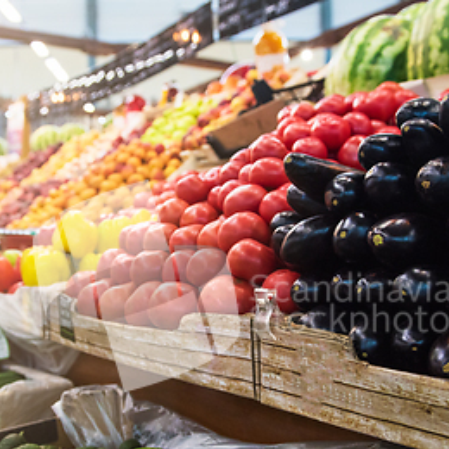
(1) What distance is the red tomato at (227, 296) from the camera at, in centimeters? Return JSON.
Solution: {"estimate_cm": 88.6}
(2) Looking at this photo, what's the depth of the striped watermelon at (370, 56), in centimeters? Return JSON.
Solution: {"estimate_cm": 138.9}
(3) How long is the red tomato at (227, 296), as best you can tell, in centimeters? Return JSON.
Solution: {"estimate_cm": 6.9}
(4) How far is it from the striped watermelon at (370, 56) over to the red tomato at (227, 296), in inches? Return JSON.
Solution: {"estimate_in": 29.0}
